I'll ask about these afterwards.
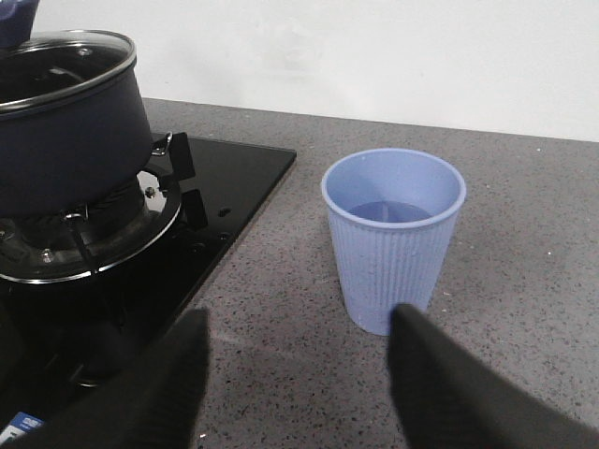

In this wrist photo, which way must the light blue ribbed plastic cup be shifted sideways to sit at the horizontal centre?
left
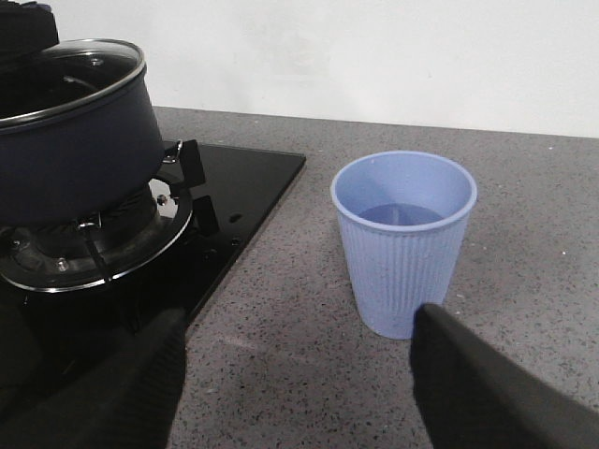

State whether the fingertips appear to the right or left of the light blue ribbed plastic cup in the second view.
left
